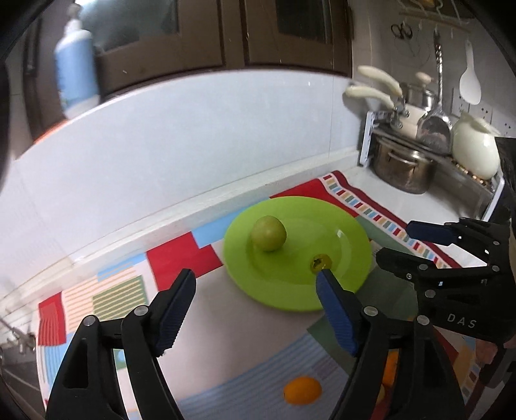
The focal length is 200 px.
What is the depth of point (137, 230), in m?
0.280
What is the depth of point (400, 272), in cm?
11.4
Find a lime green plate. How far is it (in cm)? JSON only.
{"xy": [280, 279], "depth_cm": 25.2}
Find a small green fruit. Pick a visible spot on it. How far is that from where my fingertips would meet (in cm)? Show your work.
Where the fingertips would meet: pixel (255, 270), depth: about 13.1 cm
Small green fruit: pixel (267, 234), depth: about 25.9 cm
Forward = object depth - fingertip depth = 25.9 - 13.1 = 12.8 cm
Right of the fingertips: about 1.6 cm
Down from the fingertips: about -1.5 cm
Distance = sqrt(forward^2 + right^2 + down^2) = sqrt(12.8^2 + 1.6^2 + (-1.5)^2) = 13.0 cm
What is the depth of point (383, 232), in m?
0.305
